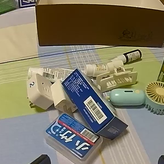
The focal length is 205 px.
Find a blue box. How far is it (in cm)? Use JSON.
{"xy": [92, 104], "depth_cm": 31.5}
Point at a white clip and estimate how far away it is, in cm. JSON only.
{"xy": [118, 78], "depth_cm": 41.7}
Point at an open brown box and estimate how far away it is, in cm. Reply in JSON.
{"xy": [103, 25], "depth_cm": 47.8}
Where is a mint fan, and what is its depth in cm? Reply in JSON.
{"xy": [160, 98], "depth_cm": 38.1}
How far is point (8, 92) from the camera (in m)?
0.397
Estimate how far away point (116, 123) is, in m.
0.313
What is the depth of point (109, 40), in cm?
52.1
